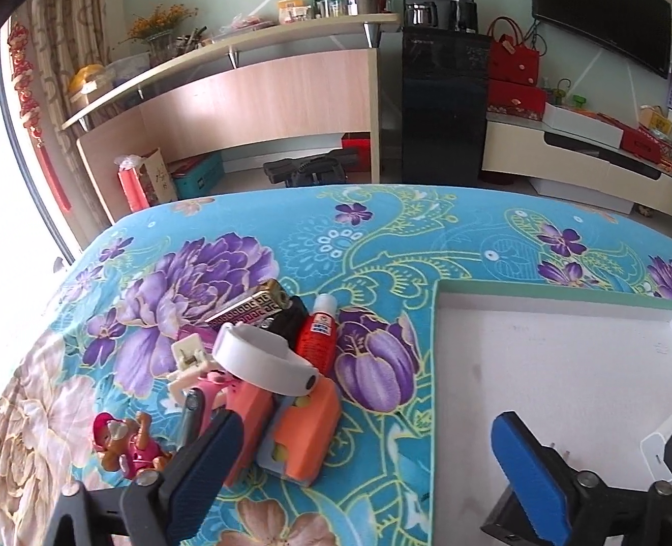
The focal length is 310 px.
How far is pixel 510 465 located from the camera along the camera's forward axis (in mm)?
79

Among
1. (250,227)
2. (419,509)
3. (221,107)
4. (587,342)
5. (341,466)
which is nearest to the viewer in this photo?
(419,509)

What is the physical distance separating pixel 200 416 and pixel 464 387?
169mm

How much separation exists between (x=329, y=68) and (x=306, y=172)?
0.540 meters

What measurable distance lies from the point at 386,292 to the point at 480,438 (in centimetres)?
14.5

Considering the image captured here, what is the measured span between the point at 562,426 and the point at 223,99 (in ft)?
5.240

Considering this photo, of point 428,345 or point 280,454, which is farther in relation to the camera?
point 428,345

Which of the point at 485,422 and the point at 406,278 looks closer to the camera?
the point at 485,422

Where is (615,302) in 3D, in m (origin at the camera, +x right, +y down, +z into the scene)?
(0.252, 0.015, 0.199)

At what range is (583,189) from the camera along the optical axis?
3.724 ft

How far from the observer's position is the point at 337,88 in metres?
1.185

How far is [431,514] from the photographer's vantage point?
109 millimetres

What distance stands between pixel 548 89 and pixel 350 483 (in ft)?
5.752

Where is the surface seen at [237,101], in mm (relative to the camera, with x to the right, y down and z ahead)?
(-467, -811, 1256)

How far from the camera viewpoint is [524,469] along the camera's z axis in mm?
69

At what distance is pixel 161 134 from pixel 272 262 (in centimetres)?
156.1

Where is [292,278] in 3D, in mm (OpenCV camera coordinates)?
(-41, 5, 291)

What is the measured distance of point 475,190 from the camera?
0.379m

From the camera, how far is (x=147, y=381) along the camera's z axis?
22.1cm

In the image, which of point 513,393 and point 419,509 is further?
point 513,393

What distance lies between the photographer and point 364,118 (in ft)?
4.159

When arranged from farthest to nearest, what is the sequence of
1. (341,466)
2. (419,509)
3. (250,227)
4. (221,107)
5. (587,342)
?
(221,107), (250,227), (587,342), (341,466), (419,509)

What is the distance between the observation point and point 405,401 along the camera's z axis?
19.0 centimetres
